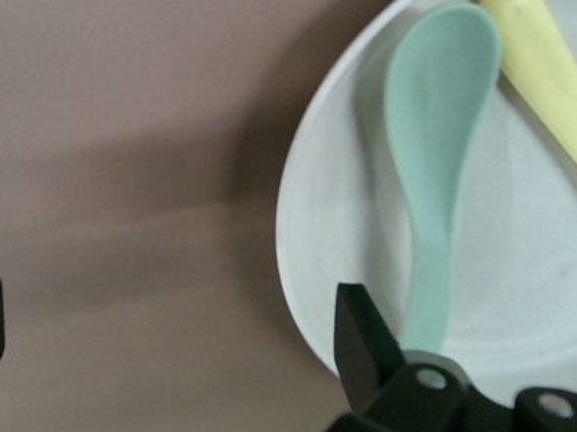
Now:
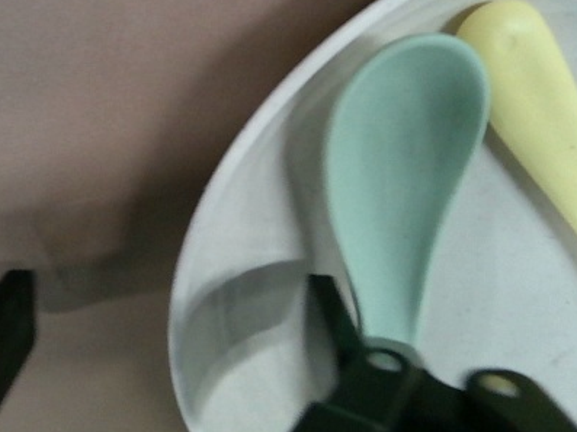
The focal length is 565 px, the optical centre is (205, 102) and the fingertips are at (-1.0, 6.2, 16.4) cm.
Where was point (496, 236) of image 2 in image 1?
[511, 163]
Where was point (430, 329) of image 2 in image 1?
[463, 242]
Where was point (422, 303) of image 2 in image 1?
[455, 216]
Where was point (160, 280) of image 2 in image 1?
[262, 189]
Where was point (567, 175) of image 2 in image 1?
[563, 112]
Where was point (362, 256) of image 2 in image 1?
[411, 173]
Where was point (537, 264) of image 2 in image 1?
[543, 186]
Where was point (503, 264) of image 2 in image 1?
[518, 186]
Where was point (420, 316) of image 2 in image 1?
[455, 228]
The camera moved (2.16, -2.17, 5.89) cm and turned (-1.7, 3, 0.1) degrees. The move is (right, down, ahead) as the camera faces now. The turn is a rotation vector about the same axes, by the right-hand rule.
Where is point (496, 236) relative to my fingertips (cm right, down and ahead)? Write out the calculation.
In image 1: (511, 163)
Lens distortion: small
Without the rotation = (511, 163) rotated by (1.7, -3, -0.1) degrees = (473, 144)
Shift in y = 144 − 236 = -92 px
Pixels from centre = 144 − 102 = 42 px
Depth = (focal length × move down − pixels from centre × move ahead) ÷ shift = (565 × (-2.17) − 42 × 5.89) ÷ (-92) = (-1226.05 − 247.38) ÷ (-92) = -1473.43 ÷ (-92) = 16.0 cm
Right of the camera = (x − centre x) × depth ÷ focal length = (496 − 205) × 16.0 ÷ 565 = 8.2 cm
Down from the camera = (y − centre y) × depth ÷ focal length = (236 − 102) × 16.0 ÷ 565 = 3.8 cm
Offset = (right, down, depth) − fingertips = (8.2, 3.8, 16.0) − (-1.0, 6.2, 16.4) = (9.2, -2.4, -0.4) cm
Would the fingertips close on that exact spot? no
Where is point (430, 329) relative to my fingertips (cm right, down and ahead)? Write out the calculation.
In image 1: (463, 242)
Lens distortion: small
Without the rotation = (463, 242) rotated by (1.7, -3, -0.1) degrees = (427, 221)
Shift in y = 221 − 329 = -108 px
Pixels from centre = 221 − 102 = 119 px
Depth = (focal length × move down − pixels from centre × move ahead) ÷ shift = (565 × (-2.17) − 119 × 5.89) ÷ (-108) = (-1226.05 − 700.91) ÷ (-108) = -1926.96 ÷ (-108) = 17.8 cm
Right of the camera = (x − centre x) × depth ÷ focal length = (430 − 205) × 17.8 ÷ 565 = 7.1 cm
Down from the camera = (y − centre y) × depth ÷ focal length = (329 − 102) × 17.8 ÷ 565 = 7.2 cm
Offset = (right, down, depth) − fingertips = (7.1, 7.2, 17.8) − (-1.0, 6.2, 16.4) = (8.1, 1.0, 1.4) cm
Would the fingertips close on that exact spot? no
